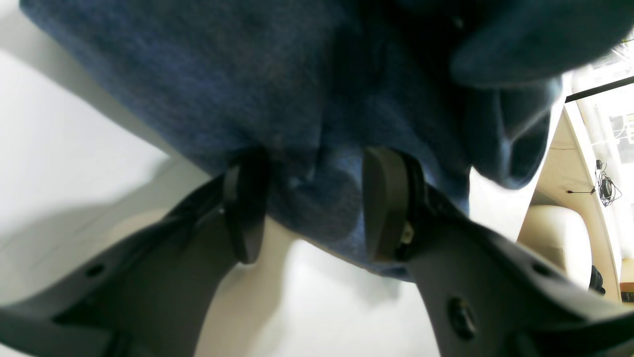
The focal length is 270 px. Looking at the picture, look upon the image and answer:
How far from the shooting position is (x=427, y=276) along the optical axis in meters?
0.083

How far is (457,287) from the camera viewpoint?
0.070 m

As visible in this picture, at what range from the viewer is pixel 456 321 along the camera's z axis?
7.1cm

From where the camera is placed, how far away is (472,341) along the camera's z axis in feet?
0.214

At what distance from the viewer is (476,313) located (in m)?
0.064
